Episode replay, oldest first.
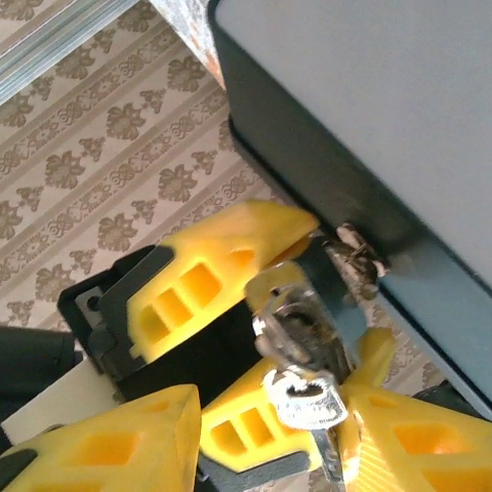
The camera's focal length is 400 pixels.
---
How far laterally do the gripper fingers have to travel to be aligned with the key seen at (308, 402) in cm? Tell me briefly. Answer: Approximately 0.8 cm to the right.
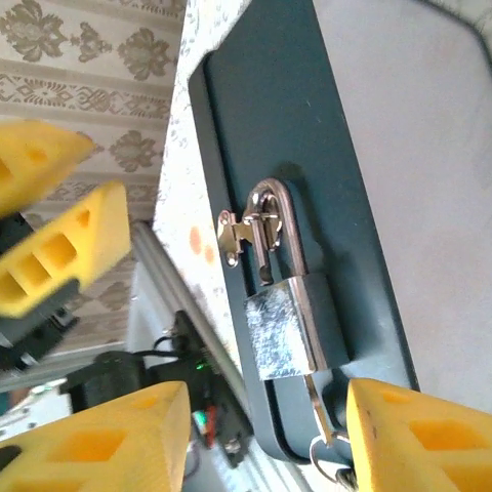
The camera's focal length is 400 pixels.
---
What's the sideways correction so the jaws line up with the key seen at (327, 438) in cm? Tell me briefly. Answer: For the key seen at (327, 438): 1.8 cm to the right.
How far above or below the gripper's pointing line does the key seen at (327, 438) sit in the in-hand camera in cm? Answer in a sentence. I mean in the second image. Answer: Offset is 2.9 cm down.
